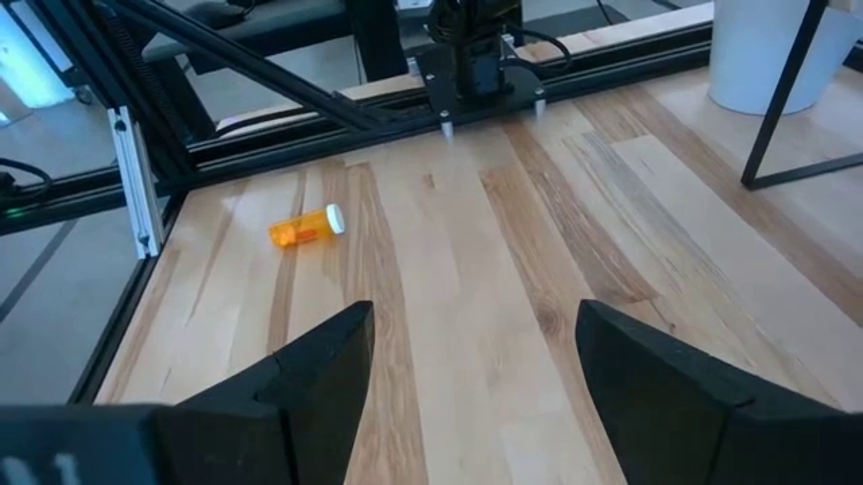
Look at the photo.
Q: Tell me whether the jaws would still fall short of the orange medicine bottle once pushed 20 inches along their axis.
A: nope
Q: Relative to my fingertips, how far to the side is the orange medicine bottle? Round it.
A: From here, 5 inches to the left.
